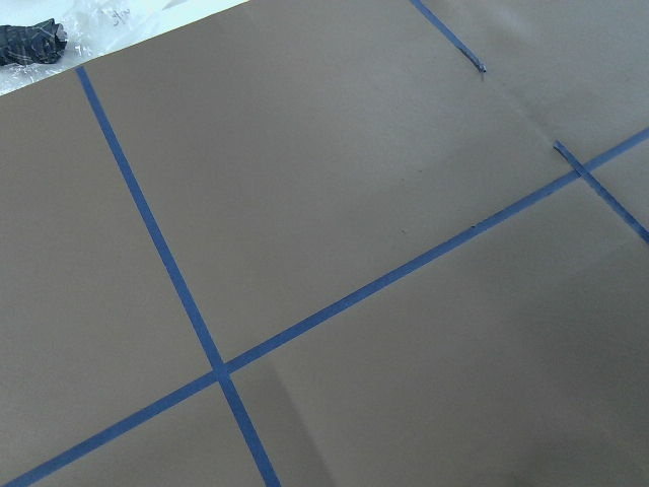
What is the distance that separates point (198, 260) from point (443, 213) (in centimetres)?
23.9

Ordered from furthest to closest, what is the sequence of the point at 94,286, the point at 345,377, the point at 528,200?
the point at 528,200
the point at 94,286
the point at 345,377

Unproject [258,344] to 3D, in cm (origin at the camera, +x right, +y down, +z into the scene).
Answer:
(-5.7, 8.5, 40.4)

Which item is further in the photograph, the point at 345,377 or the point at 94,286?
the point at 94,286

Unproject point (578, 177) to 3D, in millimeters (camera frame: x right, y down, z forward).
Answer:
(258, -70, 477)

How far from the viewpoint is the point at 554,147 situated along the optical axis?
1.617 feet

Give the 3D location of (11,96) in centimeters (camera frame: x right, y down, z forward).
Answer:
(-34.9, -16.6, 52.3)

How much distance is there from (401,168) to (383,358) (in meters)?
0.195

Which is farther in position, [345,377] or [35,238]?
[35,238]

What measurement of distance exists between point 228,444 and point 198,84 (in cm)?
37.9

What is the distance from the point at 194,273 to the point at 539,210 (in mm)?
337

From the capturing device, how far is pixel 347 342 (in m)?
0.405

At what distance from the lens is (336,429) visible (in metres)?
0.375

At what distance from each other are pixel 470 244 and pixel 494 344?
0.096m

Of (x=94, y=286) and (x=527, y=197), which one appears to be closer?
(x=94, y=286)

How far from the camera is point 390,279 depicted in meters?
0.430

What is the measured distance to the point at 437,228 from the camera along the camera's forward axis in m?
0.452

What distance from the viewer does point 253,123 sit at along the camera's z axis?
0.507 metres

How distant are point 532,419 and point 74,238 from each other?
0.436 metres

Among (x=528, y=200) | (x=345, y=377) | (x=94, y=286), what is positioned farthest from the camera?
(x=528, y=200)

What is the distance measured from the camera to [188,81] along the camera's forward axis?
0.532 metres

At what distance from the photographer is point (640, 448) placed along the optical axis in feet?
1.210

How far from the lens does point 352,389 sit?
389 millimetres
